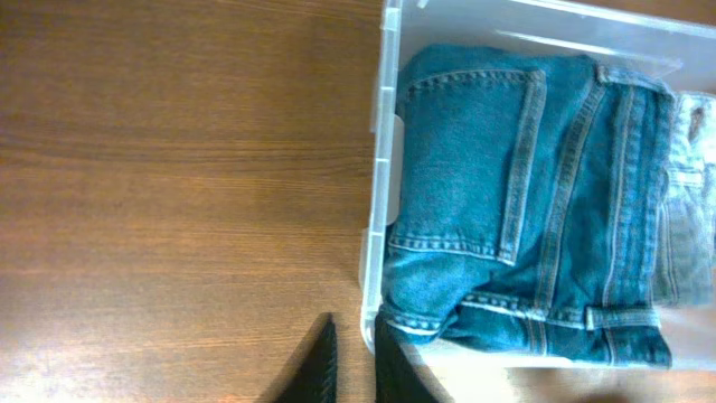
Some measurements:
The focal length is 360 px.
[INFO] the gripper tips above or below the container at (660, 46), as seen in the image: Below
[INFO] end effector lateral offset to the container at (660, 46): Right by 0.18 m
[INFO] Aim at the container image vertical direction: Up
